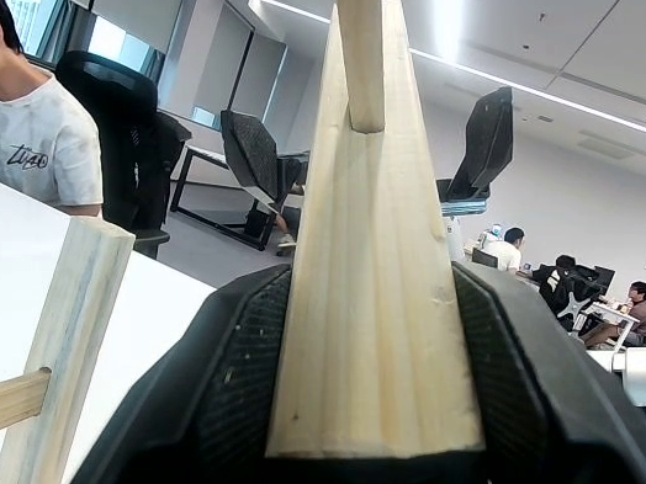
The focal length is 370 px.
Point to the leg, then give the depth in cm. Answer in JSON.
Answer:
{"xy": [374, 297], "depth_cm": 8.5}

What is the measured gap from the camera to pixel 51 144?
1.037 metres

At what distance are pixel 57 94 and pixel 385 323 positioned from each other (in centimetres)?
125.5

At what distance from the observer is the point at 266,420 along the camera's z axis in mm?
72

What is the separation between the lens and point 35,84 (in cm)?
102.7

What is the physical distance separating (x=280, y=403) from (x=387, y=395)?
21mm

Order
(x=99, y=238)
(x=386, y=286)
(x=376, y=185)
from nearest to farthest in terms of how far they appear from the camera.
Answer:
(x=386, y=286), (x=376, y=185), (x=99, y=238)

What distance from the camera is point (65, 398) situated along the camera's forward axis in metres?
0.235

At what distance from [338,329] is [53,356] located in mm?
231

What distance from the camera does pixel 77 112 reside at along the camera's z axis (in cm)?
106.8

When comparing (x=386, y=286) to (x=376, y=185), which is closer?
(x=386, y=286)

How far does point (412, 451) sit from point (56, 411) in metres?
0.248

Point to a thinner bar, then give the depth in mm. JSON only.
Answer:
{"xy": [358, 25], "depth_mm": 91}

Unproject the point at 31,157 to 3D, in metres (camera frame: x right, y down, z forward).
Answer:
(-0.739, -0.217, 1.038)

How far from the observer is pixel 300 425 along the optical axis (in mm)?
71

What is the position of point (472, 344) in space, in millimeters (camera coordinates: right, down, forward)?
(30, 20, 71)

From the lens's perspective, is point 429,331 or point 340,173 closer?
point 429,331

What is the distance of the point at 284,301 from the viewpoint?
0.085 meters

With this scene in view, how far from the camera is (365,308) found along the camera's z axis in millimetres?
83
